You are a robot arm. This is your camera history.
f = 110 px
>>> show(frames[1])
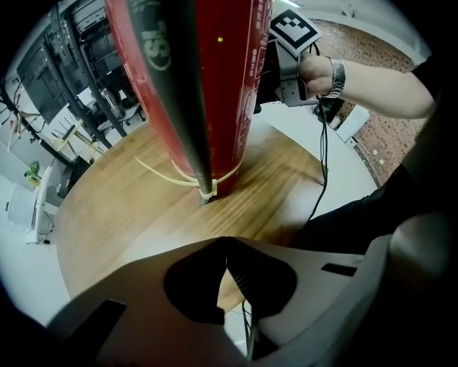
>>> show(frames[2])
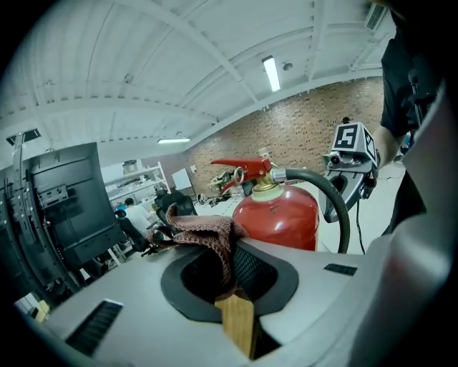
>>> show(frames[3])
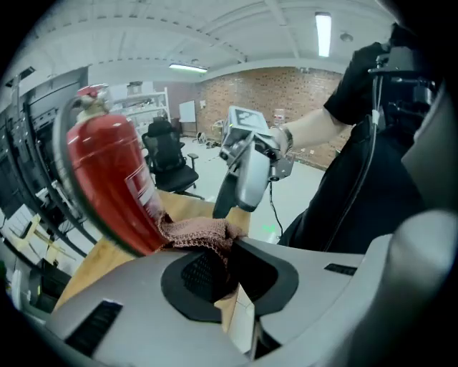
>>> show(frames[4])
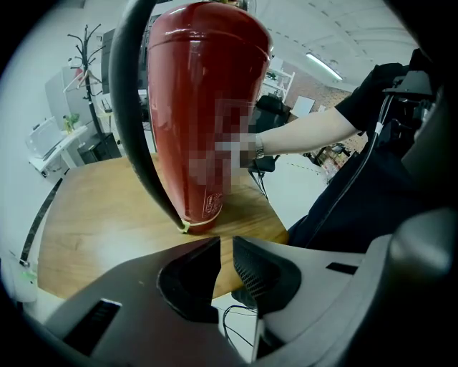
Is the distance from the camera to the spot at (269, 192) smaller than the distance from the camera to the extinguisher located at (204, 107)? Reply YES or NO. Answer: NO
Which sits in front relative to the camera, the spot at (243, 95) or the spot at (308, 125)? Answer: the spot at (243, 95)
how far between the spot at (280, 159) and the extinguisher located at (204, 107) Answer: 2588 millimetres
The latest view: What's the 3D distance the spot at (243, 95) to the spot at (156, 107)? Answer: 85 millimetres
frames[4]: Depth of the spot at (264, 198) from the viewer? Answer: 430 millimetres
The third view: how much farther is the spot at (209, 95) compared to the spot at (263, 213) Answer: 1889 millimetres
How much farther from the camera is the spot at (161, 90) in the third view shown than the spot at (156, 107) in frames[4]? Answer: 2712 millimetres
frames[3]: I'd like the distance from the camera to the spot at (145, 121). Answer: 2501 millimetres
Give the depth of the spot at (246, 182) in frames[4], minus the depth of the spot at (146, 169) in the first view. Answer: 224 millimetres
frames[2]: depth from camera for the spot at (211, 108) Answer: 2735 millimetres
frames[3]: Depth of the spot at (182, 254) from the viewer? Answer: 72 millimetres
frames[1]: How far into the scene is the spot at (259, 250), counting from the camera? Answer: 66 millimetres
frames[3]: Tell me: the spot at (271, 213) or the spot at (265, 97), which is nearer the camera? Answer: the spot at (271, 213)
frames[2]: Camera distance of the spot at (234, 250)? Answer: 93 millimetres
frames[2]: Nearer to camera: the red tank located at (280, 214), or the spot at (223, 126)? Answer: the red tank located at (280, 214)
